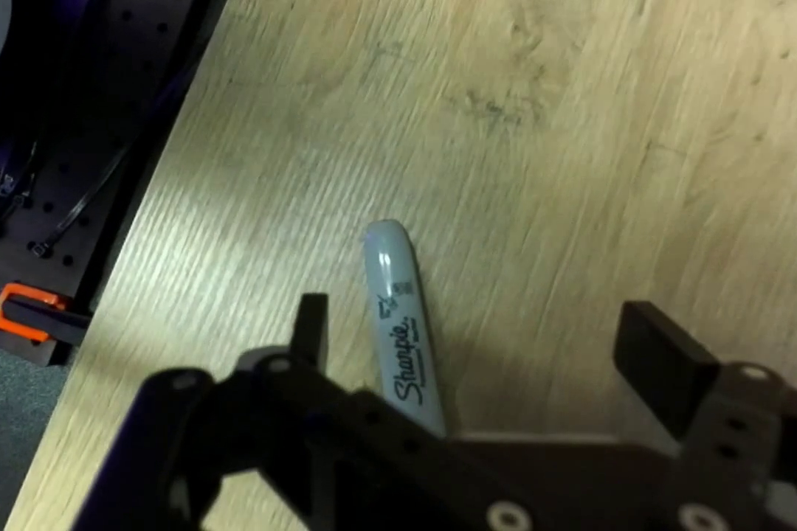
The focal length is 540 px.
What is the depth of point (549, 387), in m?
0.216
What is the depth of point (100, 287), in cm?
32.3
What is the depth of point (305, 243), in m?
0.232
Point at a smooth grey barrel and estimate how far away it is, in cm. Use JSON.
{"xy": [405, 332], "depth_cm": 21.1}
